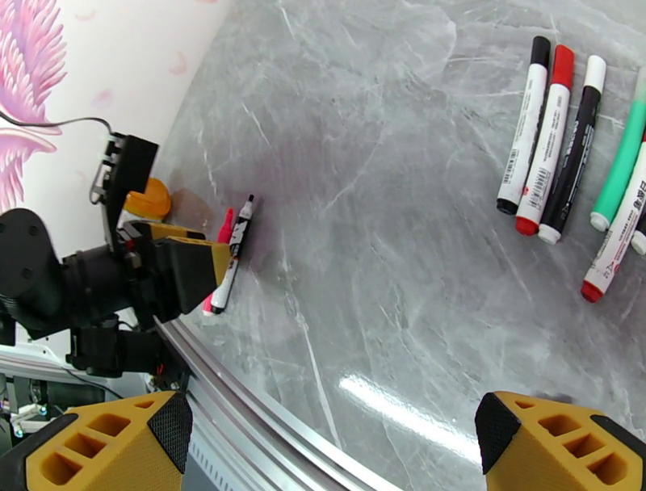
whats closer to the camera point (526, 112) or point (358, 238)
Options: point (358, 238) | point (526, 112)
point (526, 112)
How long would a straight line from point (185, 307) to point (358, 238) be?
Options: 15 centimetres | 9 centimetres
15 centimetres
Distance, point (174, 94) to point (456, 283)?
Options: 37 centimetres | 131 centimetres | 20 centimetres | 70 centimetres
70 centimetres
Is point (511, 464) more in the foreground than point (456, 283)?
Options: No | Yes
Yes
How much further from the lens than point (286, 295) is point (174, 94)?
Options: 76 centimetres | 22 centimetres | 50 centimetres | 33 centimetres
33 centimetres
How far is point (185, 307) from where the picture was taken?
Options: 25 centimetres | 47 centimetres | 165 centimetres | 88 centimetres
25 centimetres
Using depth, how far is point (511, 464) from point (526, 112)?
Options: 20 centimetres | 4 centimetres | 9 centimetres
20 centimetres
